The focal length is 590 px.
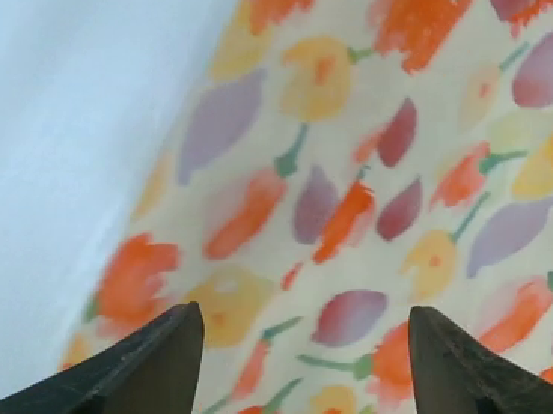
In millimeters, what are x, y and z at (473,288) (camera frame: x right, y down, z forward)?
(75, 31, 217)

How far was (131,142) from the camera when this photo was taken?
7.97 inches

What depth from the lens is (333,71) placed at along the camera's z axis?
203 mm

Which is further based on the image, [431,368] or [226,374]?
[226,374]

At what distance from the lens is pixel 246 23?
19.9cm

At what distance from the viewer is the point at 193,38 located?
0.199 metres

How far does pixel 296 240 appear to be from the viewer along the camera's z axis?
0.210 meters

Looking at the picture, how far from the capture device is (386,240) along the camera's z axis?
0.696ft

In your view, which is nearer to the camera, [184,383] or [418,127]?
[184,383]

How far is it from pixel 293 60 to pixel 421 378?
0.119m

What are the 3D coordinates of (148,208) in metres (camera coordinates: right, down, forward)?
(-0.044, 0.001, 0.206)

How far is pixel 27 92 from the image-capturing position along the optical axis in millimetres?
198

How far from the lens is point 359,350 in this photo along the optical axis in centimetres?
21.8

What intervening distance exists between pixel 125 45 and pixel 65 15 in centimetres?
2.0

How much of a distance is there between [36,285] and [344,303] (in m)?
0.108

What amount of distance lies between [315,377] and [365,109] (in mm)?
101

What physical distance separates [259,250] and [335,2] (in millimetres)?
88

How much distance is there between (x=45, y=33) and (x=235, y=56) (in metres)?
0.060

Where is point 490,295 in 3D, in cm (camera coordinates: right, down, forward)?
(8.2, 3.4, 21.7)

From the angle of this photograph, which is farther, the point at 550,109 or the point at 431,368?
the point at 550,109

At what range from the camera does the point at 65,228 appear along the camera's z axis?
8.08 inches
